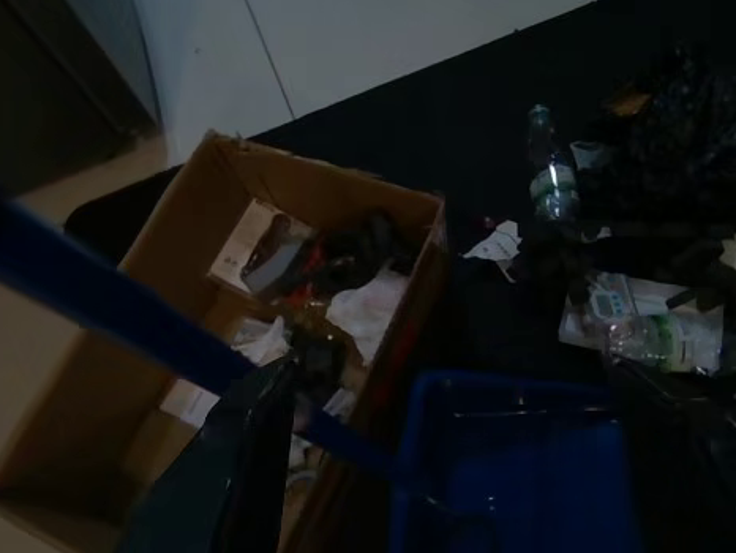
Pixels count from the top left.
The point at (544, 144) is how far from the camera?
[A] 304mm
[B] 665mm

B

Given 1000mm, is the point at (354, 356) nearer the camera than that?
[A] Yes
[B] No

A

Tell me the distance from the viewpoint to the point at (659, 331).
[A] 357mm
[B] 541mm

B

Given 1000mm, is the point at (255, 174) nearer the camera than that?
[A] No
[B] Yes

B

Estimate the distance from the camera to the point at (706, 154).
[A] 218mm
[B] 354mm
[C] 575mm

C

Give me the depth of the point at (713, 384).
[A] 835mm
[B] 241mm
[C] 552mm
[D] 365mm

C

